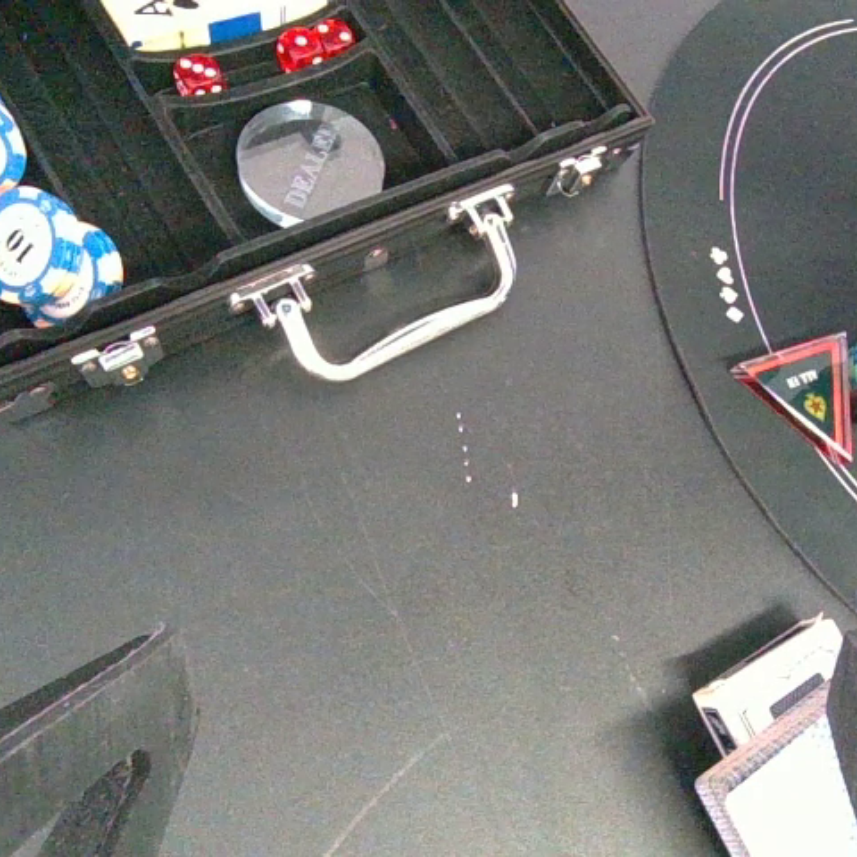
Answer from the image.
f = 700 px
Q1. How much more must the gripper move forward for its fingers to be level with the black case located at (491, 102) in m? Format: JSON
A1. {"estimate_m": 0.293}

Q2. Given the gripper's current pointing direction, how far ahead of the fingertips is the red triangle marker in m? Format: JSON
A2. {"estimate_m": 0.244}

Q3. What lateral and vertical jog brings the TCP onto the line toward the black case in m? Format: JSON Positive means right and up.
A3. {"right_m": -0.012, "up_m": 0.070}

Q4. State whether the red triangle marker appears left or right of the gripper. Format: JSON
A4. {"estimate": "right"}

